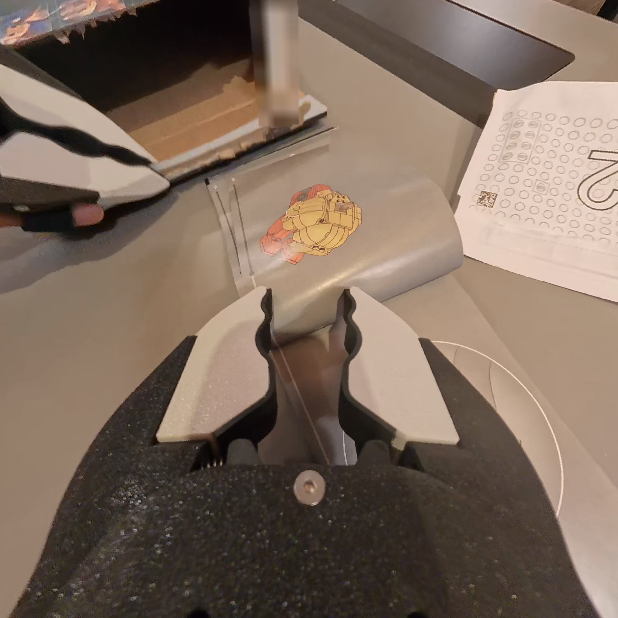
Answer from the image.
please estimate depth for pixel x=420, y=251 Measured from the camera, pixel x=420, y=251 is 144 mm away.
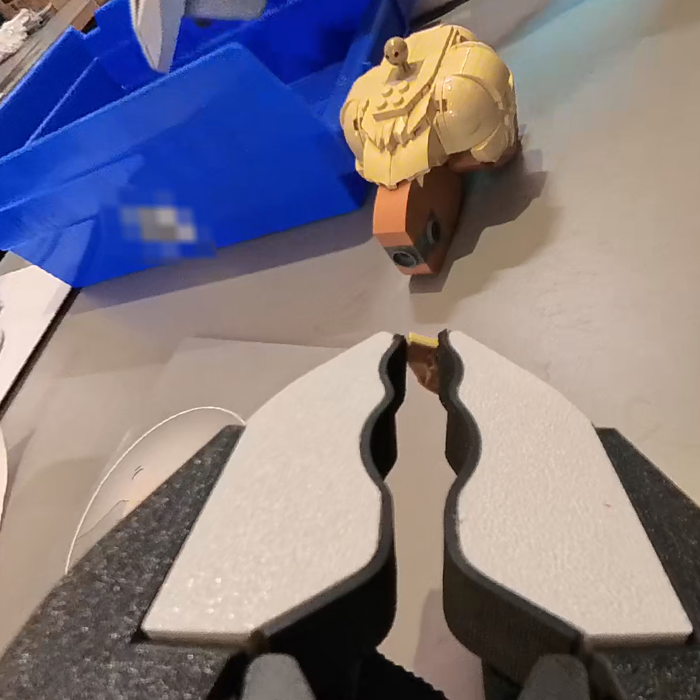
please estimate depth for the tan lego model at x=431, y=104 Measured from the camera, the tan lego model at x=431, y=104 is 224 mm away.
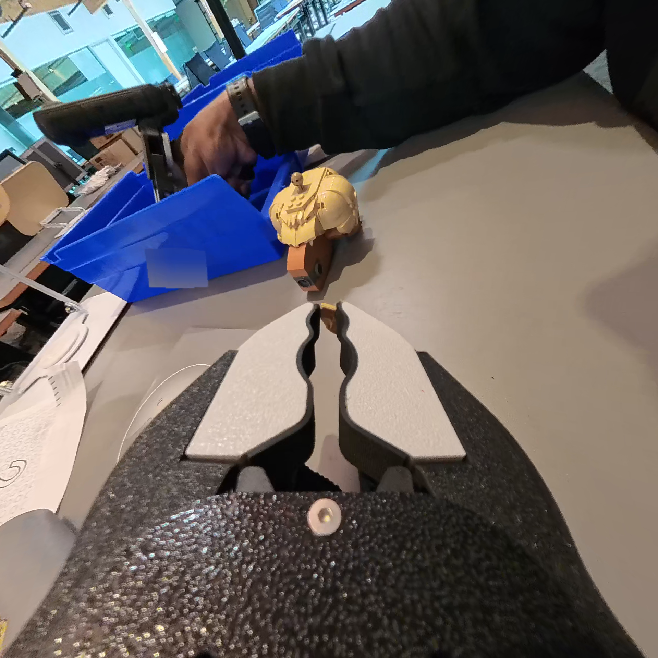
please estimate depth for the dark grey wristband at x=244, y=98 Measured from the camera, the dark grey wristband at x=244, y=98 is 278 mm away.
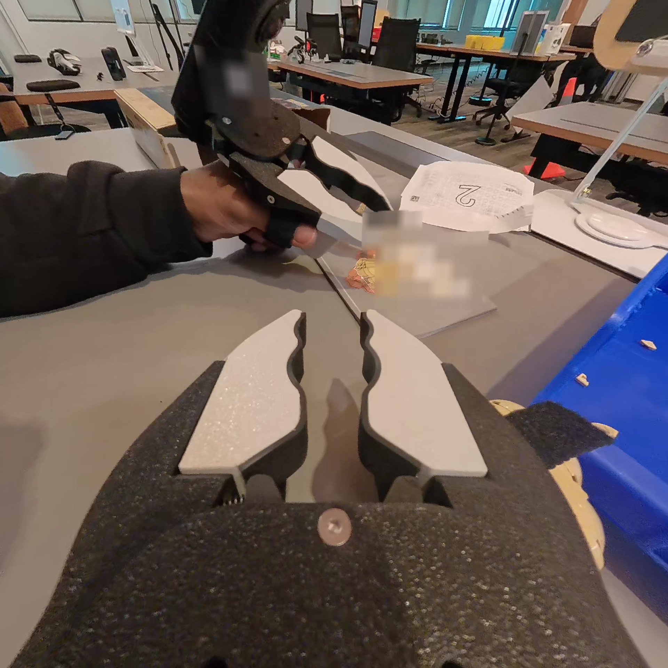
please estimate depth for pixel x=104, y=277 Measured from the camera, pixel x=104, y=277 is 247 mm away.
